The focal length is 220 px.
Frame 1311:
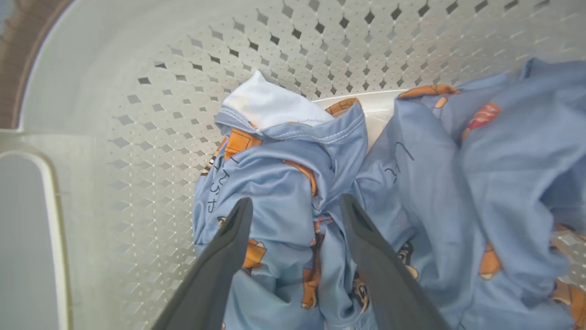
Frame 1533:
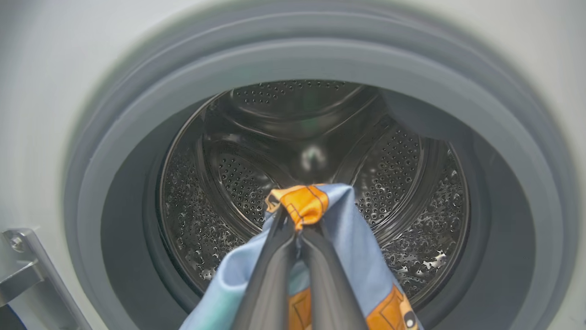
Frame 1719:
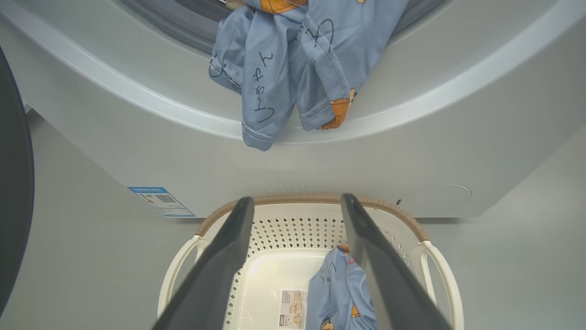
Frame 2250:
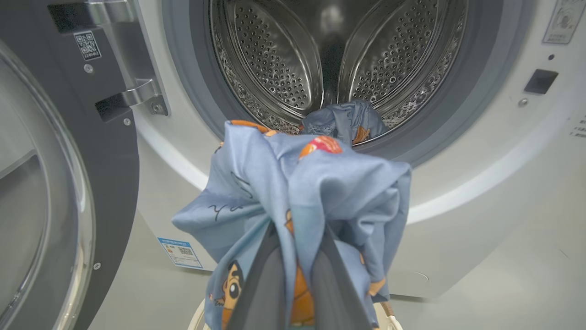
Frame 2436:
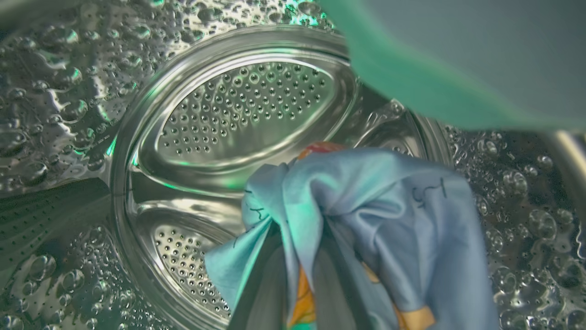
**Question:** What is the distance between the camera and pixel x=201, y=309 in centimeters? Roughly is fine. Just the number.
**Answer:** 38

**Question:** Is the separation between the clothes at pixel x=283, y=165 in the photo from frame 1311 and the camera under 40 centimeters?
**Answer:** Yes.

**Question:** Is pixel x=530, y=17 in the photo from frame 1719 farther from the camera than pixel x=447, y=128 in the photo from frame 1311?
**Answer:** Yes.

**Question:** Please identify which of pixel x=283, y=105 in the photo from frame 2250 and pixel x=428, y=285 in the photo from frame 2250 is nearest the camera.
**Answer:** pixel x=428, y=285 in the photo from frame 2250

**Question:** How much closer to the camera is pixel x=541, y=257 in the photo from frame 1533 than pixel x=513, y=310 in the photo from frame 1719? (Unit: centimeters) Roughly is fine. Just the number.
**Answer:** 26

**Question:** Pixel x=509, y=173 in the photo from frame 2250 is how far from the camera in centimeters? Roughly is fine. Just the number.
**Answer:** 25

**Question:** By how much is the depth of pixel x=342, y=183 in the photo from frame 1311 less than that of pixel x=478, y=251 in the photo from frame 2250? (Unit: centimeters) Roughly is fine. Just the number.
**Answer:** 18

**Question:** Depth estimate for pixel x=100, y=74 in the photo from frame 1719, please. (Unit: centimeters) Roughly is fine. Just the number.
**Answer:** 22

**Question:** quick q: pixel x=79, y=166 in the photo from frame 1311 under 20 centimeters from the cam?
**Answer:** Yes.

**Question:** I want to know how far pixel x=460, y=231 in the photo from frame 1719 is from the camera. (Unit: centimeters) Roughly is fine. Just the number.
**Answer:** 45

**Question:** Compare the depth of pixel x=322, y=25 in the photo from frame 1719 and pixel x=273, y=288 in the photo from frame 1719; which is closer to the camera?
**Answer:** pixel x=322, y=25 in the photo from frame 1719

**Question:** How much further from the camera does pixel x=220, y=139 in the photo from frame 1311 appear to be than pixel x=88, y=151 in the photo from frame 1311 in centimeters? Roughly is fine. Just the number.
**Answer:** 7

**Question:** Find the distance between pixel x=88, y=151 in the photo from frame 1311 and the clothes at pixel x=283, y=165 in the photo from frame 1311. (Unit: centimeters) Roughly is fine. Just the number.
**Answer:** 12

